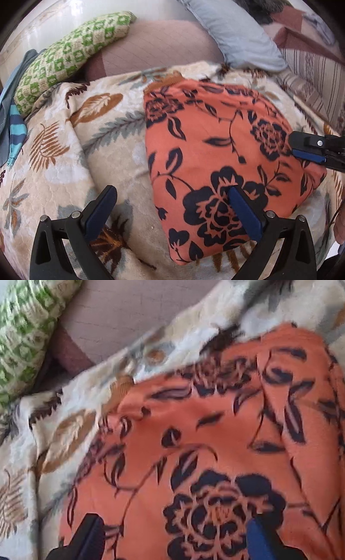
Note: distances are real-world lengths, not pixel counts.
line length pixel (205, 553) to pixel (158, 412)	144 millimeters.
distance from camera to pixel (191, 522)	175 millimeters.
camera depth of pixel (338, 505)	128 millimeters.
pixel (73, 559) distance from viewpoint	84 millimeters.
pixel (158, 412) range from camera	273 millimeters.
pixel (136, 327) vs pixel (81, 448) farther	Pixel (136, 327).
